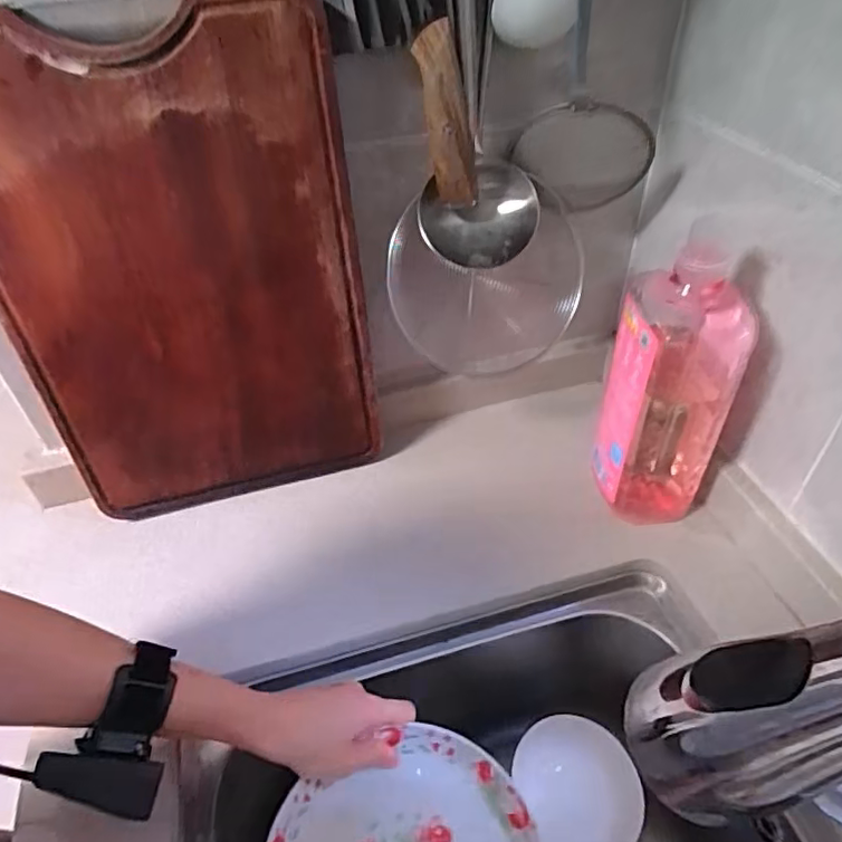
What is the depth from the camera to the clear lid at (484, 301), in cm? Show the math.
Edges: (386, 280), (583, 280)
Actual size across the view: about 18.8 cm
Apparent size = 583 - 386 = 197 px
Focal length: about 620 px
Depth = focal length * actual size / apparent size = 620 * 18.8 / 197 = 59.2 cm
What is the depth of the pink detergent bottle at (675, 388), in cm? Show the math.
Edges: (724, 228), (616, 514)
Actual size across the view: about 25.3 cm
Apparent size = sqrt((724 - 616)^2 + (514 - 228)^2) = 306 px
Depth = focal length * actual size / apparent size = 620 * 25.3 / 306 = 51.3 cm
